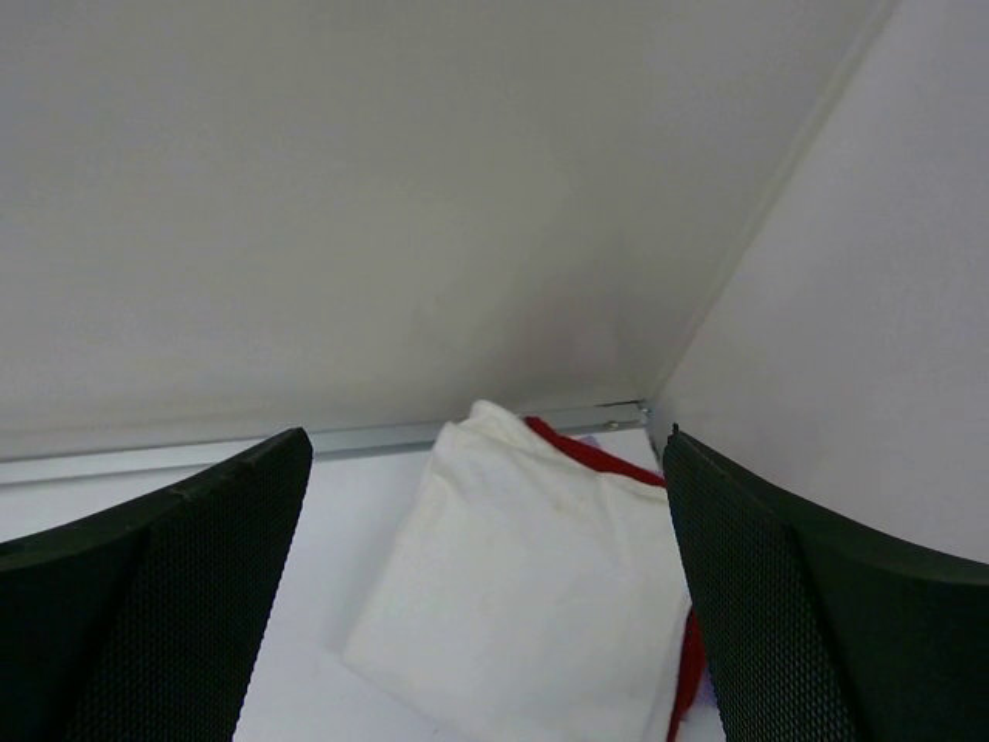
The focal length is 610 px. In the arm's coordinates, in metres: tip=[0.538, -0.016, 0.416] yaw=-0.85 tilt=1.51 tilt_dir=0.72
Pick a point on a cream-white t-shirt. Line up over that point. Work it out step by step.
Cream-white t-shirt: pixel (526, 603)
Spot straight below the gripper: (451, 682)
Gap right in the picture ≈ 0.049 m
Gap up in the picture ≈ 0.048 m
Picture right, in the arm's axes = (cos(yaw), sin(yaw)) = (cos(-0.85), sin(-0.85)) = (0.660, -0.751)
Picture up, in the arm's axes = (-sin(yaw), cos(yaw)) = (0.751, 0.660)
Move = gap right × picture right + gap up × picture up = 0.049 × (0.660, -0.751) + 0.048 × (0.751, 0.660) = (0.068, -0.005) m
Goal = tip + move = (0.538, -0.016) + (0.068, -0.005) = (0.606, -0.021) m
Length of the move = √(0.068² + (-0.005)²) = 0.068 m
Lined up before moving (within 0.02 m)? 0.068 ≥ 0.02, so no
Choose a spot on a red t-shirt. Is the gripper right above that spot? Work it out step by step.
Red t-shirt: pixel (595, 453)
Spot straight below the gripper: (451, 682)
Gap right in the picture ≈ 0.116 m
Gap up in the picture ≈ 0.188 m
Picture right, in the arm's axes = (cos(yaw), sin(yaw)) = (cos(-0.85), sin(-0.85)) = (0.660, -0.751)
Picture up, in the arm's axes = (-sin(yaw), cos(yaw)) = (0.751, 0.660)
Move = gap right × picture right + gap up × picture up = 0.116 × (0.660, -0.751) + 0.188 × (0.751, 0.660) = (0.218, 0.037) m
Goal = tip + move = (0.538, -0.016) + (0.218, 0.037) = (0.756, 0.021) m
Length of the move = √(0.218² + 0.037²) = 0.221 m
Lined up (within 0.02 m)? 0.221 ≥ 0.02, so no
